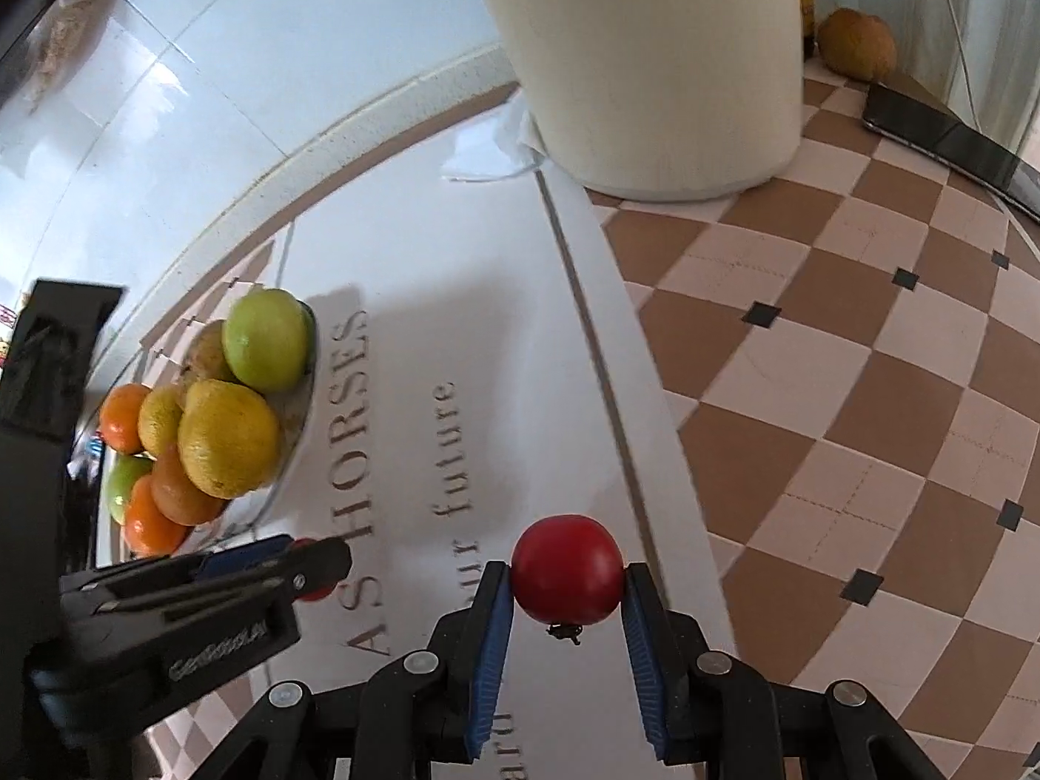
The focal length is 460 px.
- Turned upside down by a half turn, would the image show the large yellow fruit at (229, 435) in its left half?
- no
- If the large yellow fruit at (229, 435) is the target, which direction of camera turn would correct the aim, right or left?
- left
- Using a heat-style depth colormap where near is light and far is dark, would the small red tomato at (566, 562) or the large yellow fruit at (229, 435) be the lighter patch? Answer the large yellow fruit at (229, 435) or the small red tomato at (566, 562).
- the small red tomato
- Does the large yellow fruit at (229, 435) fail to be nearer the lens than the small red tomato at (566, 562)?
- yes
